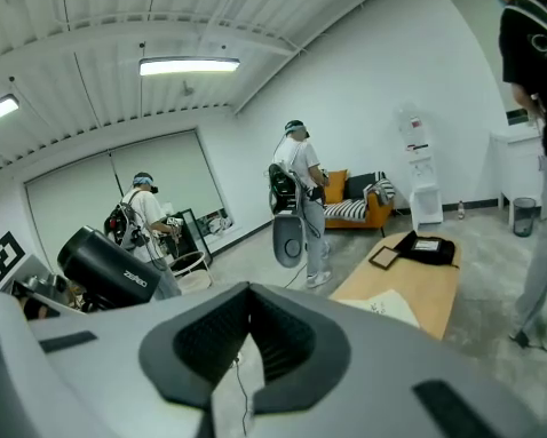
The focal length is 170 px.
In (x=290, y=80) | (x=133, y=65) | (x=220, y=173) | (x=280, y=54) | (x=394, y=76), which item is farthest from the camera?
(x=220, y=173)

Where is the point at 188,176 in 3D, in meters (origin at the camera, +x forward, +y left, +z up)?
(2.904, 1.576, 0.773)

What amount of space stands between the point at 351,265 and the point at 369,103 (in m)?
1.860

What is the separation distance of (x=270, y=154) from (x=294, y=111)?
988 millimetres

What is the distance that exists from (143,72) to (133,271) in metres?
1.930

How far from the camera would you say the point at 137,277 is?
14.3 centimetres

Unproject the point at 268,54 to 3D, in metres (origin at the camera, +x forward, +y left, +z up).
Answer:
(1.867, 0.011, 2.361)

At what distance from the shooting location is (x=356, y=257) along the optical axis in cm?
166.2

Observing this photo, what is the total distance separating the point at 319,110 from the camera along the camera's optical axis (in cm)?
218.2

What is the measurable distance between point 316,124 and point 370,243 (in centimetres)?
178.7

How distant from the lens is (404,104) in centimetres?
137.2

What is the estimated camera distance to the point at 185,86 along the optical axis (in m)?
1.610

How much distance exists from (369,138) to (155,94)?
117.55 inches

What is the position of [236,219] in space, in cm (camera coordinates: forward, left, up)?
(336.3, 73.3, -0.6)

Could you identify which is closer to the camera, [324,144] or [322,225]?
[322,225]

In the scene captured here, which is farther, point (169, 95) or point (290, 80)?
point (290, 80)

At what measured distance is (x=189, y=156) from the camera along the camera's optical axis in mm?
2904

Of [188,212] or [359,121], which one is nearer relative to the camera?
[359,121]

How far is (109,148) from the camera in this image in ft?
6.305

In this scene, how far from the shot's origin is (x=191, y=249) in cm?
252.4

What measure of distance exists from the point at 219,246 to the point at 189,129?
237.3cm

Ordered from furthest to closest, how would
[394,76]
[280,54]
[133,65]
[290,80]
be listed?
1. [290,80]
2. [280,54]
3. [394,76]
4. [133,65]

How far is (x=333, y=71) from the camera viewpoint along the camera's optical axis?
1.768 meters
